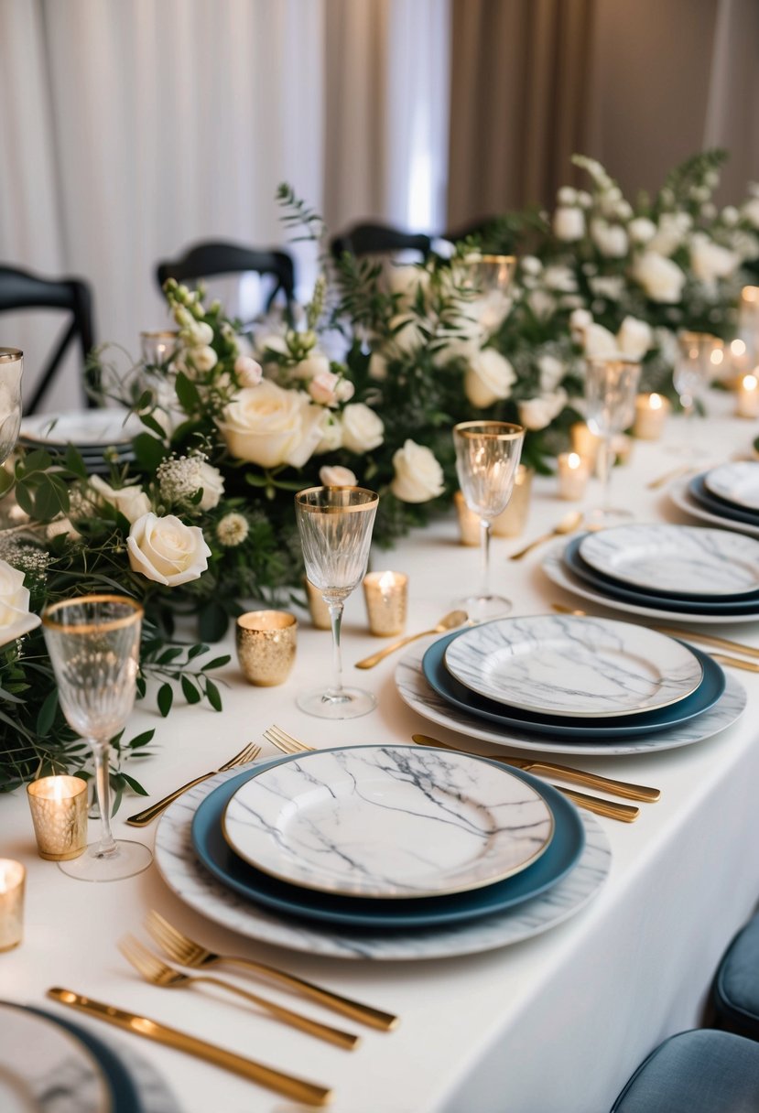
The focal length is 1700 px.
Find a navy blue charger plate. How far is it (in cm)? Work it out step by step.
Position in the image: (383, 911)
Edges: (202, 864), (563, 874)
Span in the image = √((563 − 202)² + (874 − 864)²) = 361 px
Real span ≈ 26.0 cm
Distance = focal length × real span / span in the image = 1700 × 26.0 / 361 = 122.4 cm
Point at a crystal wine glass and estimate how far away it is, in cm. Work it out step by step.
Position in the image: (98, 707)
Edges: (92, 596), (109, 880)
Span in the image = √((109 − 92)² + (880 − 596)²) = 285 px
Real span ≈ 20.3 cm
Distance = focal length × real span / span in the image = 1700 × 20.3 / 285 = 121.1 cm
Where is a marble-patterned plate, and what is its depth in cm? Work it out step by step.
Position in the image: (363, 939)
Edges: (166, 882), (580, 910)
Span in the image = √((580 − 166)² + (910 − 882)²) = 415 px
Real span ≈ 29.5 cm
Distance = focal length × real span / span in the image = 1700 × 29.5 / 415 = 120.8 cm
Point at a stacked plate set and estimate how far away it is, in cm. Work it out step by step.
Position in the image: (380, 851)
Edges: (156, 848), (607, 859)
Span in the image = √((607 − 156)² + (859 − 848)²) = 451 px
Real span ≈ 33.7 cm
Distance = focal length × real span / span in the image = 1700 × 33.7 / 451 = 127.0 cm
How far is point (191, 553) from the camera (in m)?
1.487
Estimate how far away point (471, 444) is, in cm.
175.0
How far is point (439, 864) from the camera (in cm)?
125.4
